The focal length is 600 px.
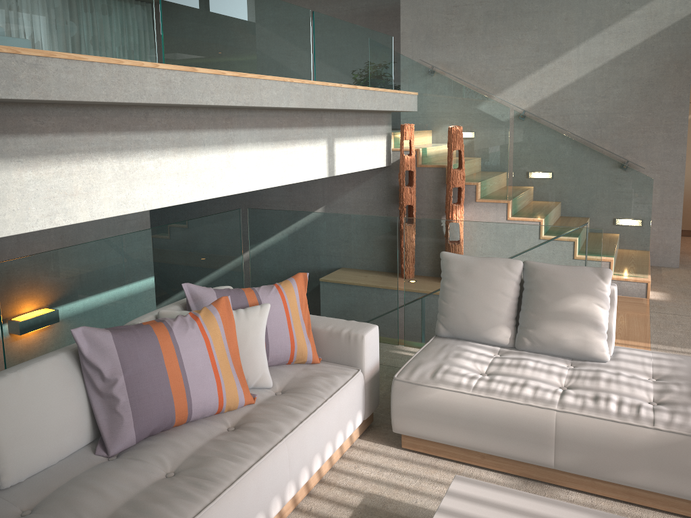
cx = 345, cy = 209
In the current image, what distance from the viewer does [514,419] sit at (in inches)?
107

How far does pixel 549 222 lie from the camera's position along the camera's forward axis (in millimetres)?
5927

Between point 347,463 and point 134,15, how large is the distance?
8.19 ft

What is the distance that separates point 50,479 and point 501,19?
6.63 meters

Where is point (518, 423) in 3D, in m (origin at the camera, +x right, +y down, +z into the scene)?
(0.79, 0.98, 2.71)

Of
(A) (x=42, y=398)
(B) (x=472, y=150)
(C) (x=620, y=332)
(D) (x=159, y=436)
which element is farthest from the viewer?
(B) (x=472, y=150)

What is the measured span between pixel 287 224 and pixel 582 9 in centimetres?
440

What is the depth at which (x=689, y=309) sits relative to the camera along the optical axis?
521 centimetres

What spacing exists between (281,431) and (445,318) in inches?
53.5

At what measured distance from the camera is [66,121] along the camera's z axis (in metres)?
2.82

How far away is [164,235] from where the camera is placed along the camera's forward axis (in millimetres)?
4153

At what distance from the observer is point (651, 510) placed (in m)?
2.54

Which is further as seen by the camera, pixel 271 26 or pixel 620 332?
pixel 620 332

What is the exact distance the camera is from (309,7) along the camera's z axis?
11.2m

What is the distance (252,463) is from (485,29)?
20.5 ft

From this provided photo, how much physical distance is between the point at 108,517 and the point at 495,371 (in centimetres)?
190

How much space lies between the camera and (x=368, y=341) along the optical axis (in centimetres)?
313

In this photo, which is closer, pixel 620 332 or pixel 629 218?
pixel 620 332

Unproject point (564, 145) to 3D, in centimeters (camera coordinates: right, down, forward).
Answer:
(212, -62, 577)

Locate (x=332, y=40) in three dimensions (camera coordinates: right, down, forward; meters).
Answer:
(-0.11, -1.41, 4.97)

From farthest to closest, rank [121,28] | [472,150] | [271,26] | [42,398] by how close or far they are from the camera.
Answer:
1. [472,150]
2. [271,26]
3. [121,28]
4. [42,398]

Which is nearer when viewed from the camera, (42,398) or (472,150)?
(42,398)

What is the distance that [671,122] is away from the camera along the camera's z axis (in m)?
6.50
